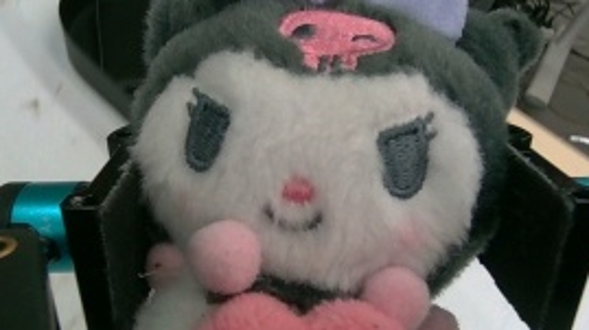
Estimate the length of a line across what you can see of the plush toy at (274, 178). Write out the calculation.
Real size: about 6.7 cm
Endpoints: (140, 173), (499, 188)
Size in the image = sqrt((499 - 140)^2 + (188 - 173)^2) = 359 px
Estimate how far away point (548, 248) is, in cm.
8.2
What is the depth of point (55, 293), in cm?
23.2
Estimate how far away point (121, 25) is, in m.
0.357
